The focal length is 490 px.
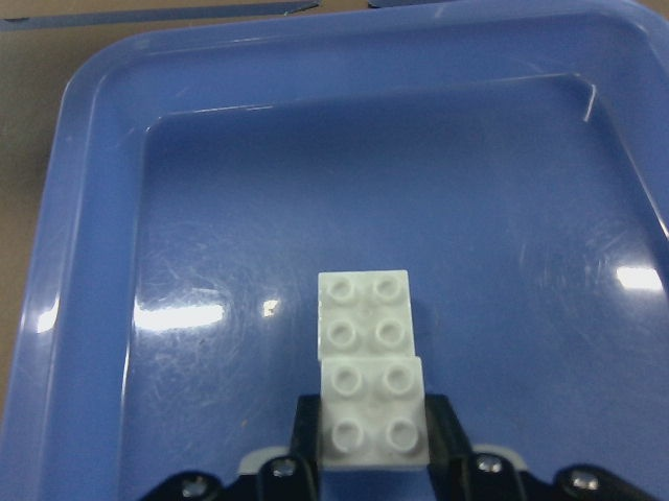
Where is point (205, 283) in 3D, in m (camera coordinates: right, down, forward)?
(-0.053, 0.013, 0.196)

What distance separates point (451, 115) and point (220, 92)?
111 mm

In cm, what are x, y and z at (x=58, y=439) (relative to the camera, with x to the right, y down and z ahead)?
(-8.7, 6.0, 15.2)

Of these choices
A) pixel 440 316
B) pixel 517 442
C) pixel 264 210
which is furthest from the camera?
pixel 264 210

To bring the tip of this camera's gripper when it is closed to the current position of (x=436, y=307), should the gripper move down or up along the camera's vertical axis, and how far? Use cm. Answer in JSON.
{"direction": "up", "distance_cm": 3.6}

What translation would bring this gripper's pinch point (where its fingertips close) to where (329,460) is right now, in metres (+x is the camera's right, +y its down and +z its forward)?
(-0.014, 0.004, -0.017)

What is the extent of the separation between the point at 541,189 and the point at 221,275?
14.1 cm

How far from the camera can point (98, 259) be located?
0.190 m

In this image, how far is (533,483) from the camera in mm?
111

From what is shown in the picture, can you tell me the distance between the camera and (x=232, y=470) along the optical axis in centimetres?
16.4

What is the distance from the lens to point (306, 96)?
237 millimetres

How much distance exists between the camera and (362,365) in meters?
0.154

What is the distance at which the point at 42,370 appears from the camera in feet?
0.510

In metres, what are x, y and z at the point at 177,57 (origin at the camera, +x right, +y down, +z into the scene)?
(-0.071, -0.086, 0.218)

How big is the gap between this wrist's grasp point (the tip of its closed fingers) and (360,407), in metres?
0.016

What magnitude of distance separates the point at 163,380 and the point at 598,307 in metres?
0.166

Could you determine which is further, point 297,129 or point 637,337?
point 297,129

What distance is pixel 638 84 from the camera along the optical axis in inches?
8.28

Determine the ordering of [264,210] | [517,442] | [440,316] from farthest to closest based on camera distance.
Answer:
[264,210]
[440,316]
[517,442]

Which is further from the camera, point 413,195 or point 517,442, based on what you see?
point 413,195

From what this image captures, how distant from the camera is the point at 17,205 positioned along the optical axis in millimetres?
217

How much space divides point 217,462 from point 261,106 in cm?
16.0

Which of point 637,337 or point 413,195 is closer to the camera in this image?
point 637,337

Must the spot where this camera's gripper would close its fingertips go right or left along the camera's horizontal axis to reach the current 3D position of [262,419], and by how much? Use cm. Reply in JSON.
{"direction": "left", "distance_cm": 3.8}

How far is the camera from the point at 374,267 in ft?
0.645

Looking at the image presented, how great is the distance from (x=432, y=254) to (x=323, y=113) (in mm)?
89

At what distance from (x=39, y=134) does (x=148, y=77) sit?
65 millimetres
